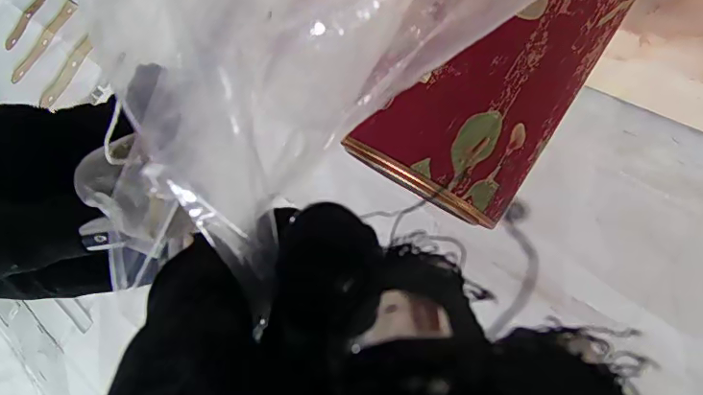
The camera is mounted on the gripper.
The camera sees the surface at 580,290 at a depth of 44.0cm.
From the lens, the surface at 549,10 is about 24.1cm away.
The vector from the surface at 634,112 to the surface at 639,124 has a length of 1.2cm.
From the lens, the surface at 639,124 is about 47.5cm away.
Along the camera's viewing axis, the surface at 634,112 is 48.0cm out.
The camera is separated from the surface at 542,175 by 48.4cm.
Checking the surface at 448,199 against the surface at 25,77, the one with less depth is the surface at 448,199.
